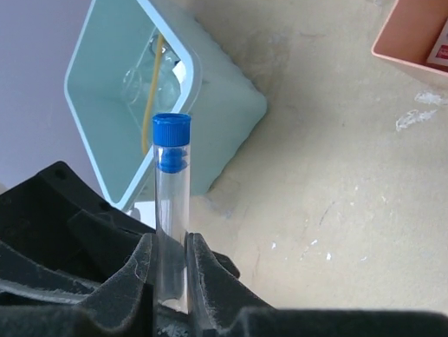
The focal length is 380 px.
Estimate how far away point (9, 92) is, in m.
0.68
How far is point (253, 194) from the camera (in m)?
0.48
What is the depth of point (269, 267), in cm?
45.4
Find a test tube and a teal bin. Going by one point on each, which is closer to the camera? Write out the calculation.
Test tube: at (172, 123), depth ≈ 12.1 cm
Teal bin: at (238, 104), depth ≈ 41.7 cm
Depths: 12.1 < 41.7
Closer to the camera: test tube
